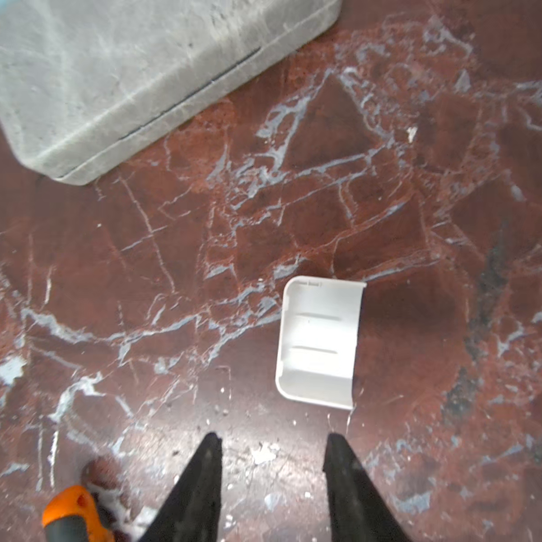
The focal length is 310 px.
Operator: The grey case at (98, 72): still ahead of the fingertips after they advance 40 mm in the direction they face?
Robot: yep
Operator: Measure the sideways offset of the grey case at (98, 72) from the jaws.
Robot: 70 mm left, more or less.
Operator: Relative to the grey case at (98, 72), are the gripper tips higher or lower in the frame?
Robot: In the frame, the gripper tips appear lower than the grey case at (98, 72).
